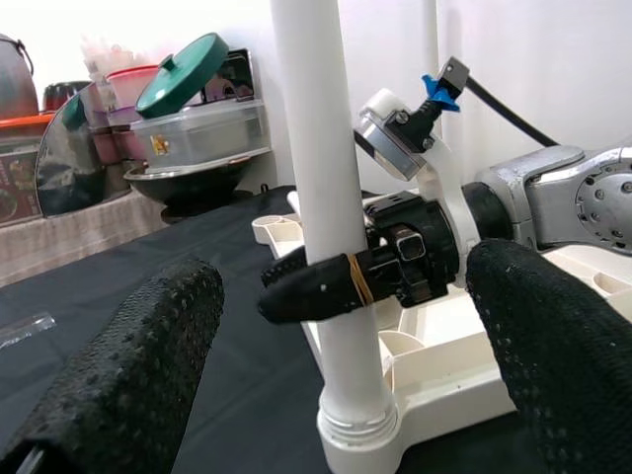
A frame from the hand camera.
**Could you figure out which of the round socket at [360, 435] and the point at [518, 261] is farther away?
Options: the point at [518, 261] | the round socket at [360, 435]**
the round socket at [360, 435]

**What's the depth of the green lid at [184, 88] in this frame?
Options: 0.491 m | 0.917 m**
0.917 m

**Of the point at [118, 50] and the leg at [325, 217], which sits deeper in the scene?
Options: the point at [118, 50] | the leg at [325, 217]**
the point at [118, 50]

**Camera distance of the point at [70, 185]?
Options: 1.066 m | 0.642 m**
1.066 m

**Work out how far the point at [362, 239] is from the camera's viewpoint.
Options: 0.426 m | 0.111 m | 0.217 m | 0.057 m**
0.217 m

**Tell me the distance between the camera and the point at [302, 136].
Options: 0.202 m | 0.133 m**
0.202 m

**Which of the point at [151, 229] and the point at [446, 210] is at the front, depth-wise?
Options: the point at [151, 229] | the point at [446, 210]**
the point at [446, 210]

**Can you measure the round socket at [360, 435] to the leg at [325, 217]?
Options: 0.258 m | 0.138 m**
0.138 m

